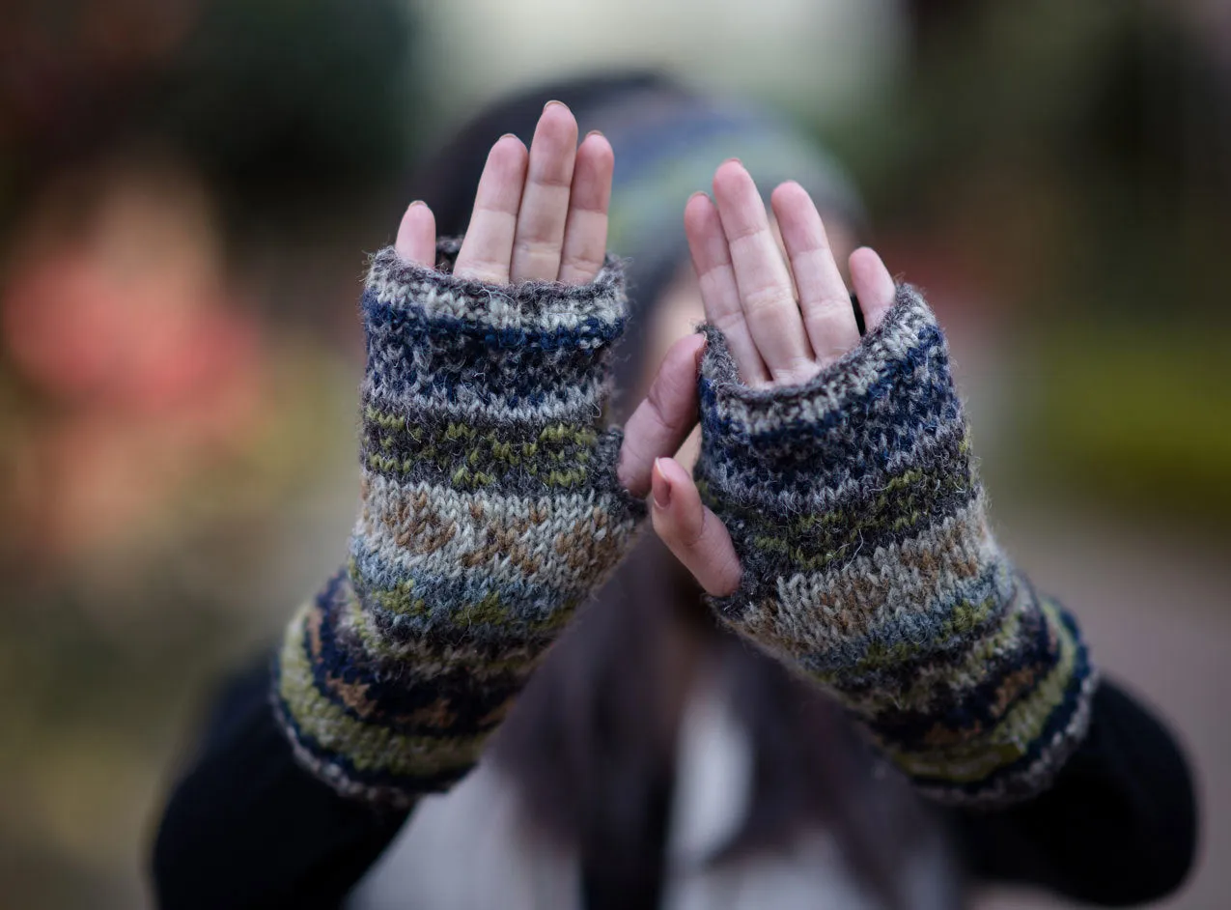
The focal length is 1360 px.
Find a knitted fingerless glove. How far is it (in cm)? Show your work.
Position in the image: (457, 521)
Edges: (368, 797), (536, 285)
Size in pixels = √((536 − 368)² + (797 − 285)²) = 539 px
True size ≈ 18.5 cm
Distance = focal length × true size ÷ size in pixels = 1360 × 18.5 ÷ 539 = 46.7 cm
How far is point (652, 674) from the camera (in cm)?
66.7
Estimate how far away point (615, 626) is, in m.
0.67
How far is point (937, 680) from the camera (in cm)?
47.6
